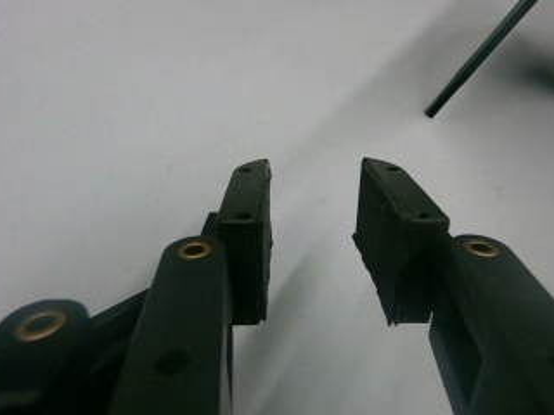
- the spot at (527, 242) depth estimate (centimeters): 16.0
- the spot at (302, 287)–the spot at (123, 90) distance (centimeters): 12.1
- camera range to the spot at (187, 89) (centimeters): 18.2
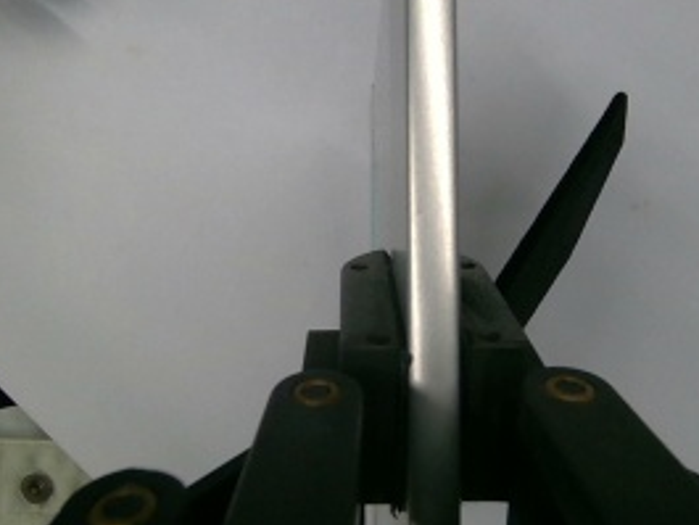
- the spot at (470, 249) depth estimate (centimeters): 25.3
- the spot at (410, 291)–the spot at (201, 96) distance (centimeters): 22.8
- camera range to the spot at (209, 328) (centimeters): 26.5
